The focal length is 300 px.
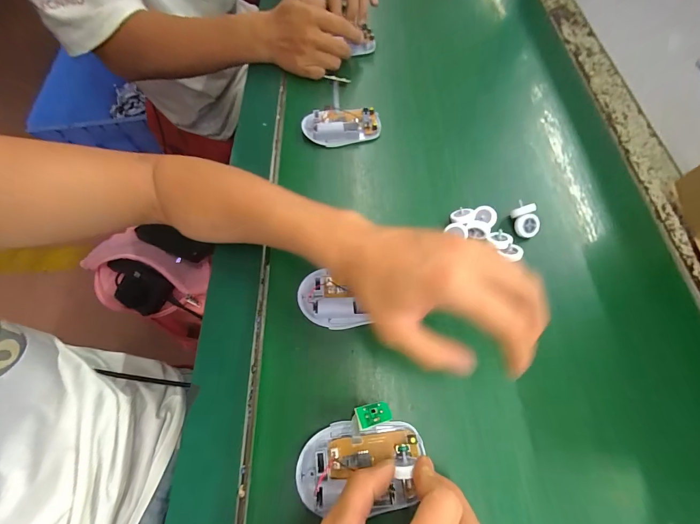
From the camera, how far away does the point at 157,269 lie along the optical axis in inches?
22.19

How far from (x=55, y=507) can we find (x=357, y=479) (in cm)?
28.5

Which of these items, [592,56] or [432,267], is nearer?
[432,267]

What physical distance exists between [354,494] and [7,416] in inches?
11.24

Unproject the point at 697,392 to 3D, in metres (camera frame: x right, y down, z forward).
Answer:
(0.383, 0.144, 0.330)

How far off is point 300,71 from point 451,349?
0.416 metres

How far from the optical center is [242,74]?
0.650 m

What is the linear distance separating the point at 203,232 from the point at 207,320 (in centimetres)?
10.1

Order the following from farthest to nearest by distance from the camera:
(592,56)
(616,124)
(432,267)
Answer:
(592,56) → (616,124) → (432,267)

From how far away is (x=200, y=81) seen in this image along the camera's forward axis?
60.8 cm

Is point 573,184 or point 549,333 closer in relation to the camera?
point 573,184

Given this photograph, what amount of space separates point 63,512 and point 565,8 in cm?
89.3

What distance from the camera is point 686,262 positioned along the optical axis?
291 millimetres

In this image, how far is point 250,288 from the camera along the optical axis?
12.20 inches

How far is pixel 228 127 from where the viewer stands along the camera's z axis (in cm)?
72.8

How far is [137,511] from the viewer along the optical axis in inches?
11.64

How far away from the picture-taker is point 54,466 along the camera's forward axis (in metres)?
0.274

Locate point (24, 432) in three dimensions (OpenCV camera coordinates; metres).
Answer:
(-0.278, 0.146, 0.256)

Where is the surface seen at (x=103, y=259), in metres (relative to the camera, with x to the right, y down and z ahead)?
(-0.486, -0.006, 0.589)

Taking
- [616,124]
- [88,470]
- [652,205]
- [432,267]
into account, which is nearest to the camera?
[432,267]

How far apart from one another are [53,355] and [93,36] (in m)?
0.401

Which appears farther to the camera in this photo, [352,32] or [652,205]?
[352,32]

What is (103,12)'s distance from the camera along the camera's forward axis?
1.248ft
